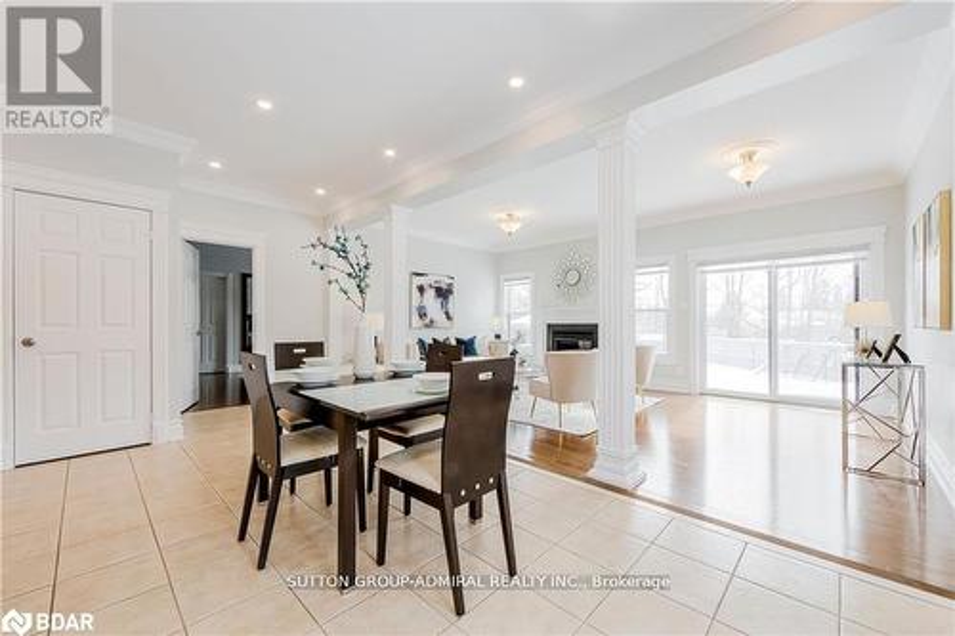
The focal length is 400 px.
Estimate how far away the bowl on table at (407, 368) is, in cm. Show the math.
Edge pixels: (390, 367), (425, 367)
Actual span ≈ 22.9 cm
Apparent span = 425 - 390 = 35 px
Distance = focal length * actual span / apparent span = 400 * 22.9 / 35 = 261.7 cm
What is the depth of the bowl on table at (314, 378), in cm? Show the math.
Edge pixels: (296, 378), (338, 376)
Actual span ≈ 23.3 cm
Apparent span = sqrt((338 - 296)^2 + (378 - 376)^2) = 42 px
Distance = focal length * actual span / apparent span = 400 * 23.3 / 42 = 221.9 cm
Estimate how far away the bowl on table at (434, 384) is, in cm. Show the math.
Edge pixels: (414, 383), (449, 383)
Actual span ≈ 17.3 cm
Apparent span = 449 - 414 = 35 px
Distance = focal length * actual span / apparent span = 400 * 17.3 / 35 = 197.7 cm
